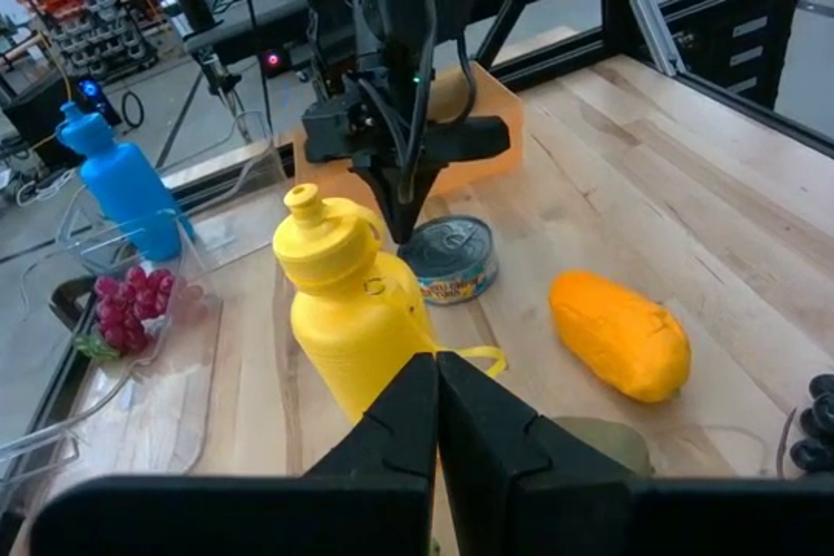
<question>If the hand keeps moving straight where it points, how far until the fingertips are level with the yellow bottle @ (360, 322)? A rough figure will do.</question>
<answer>5 in forward.</answer>
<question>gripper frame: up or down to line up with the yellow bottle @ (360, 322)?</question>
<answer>Move down.</answer>
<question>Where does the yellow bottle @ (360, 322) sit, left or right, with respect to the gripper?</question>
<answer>Should be left.</answer>
